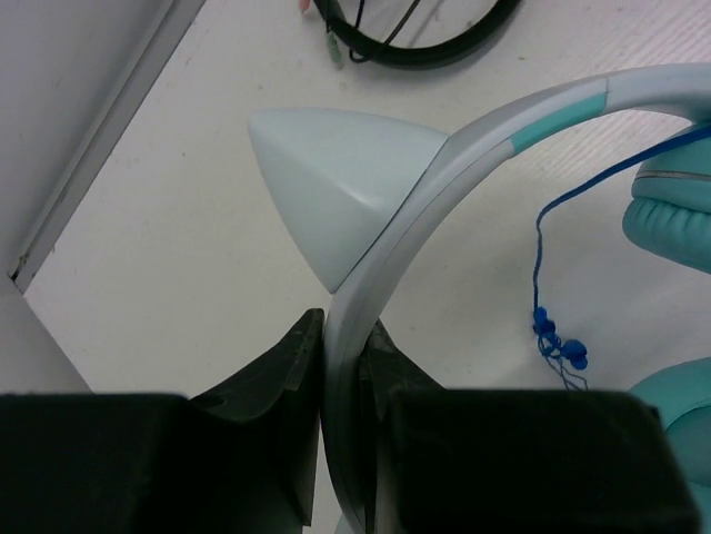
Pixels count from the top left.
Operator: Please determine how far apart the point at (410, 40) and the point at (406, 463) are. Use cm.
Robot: Somewhere around 36.5 centimetres.
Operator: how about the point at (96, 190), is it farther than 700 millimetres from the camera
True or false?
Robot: False.
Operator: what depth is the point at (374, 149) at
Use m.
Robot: Close to 0.099 metres.
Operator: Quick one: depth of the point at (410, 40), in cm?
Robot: It's 33.8 centimetres away.
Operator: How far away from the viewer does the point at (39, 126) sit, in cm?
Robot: Around 46.6 centimetres.
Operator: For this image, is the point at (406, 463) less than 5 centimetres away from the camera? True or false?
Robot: True.
